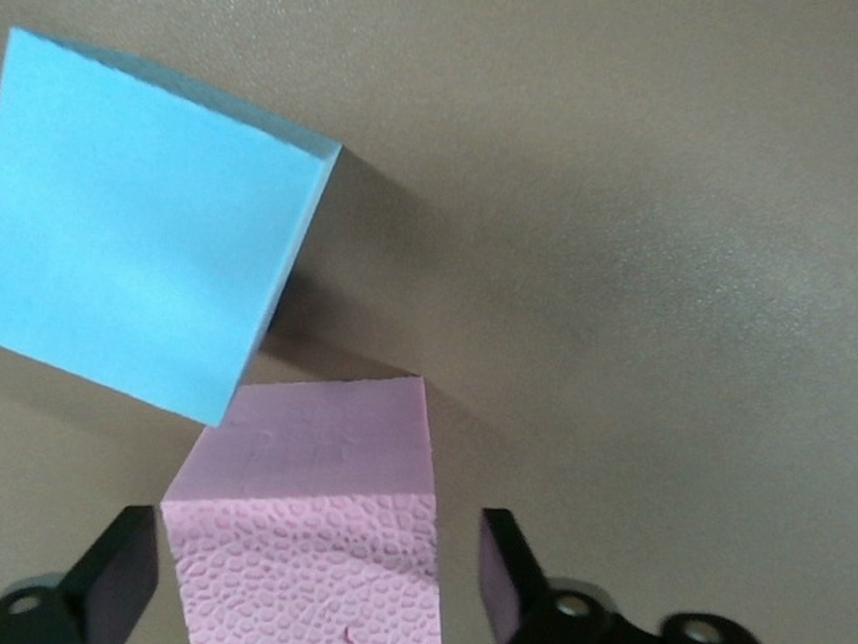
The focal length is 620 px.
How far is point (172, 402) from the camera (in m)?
0.128
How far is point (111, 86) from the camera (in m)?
0.109
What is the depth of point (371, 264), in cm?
17.9
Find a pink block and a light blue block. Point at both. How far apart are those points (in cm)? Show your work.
Pink block: pixel (298, 506), depth ~ 13.4 cm
Light blue block: pixel (148, 202), depth ~ 11.5 cm
Difference across the image ~ 6.8 cm
Depth difference = 13.4 - 11.5 = 1.9 cm
Straight-line distance = sqrt(difference across the image**2 + depth difference**2) = sqrt(6.8**2 + 1.9**2) = 7.1 cm
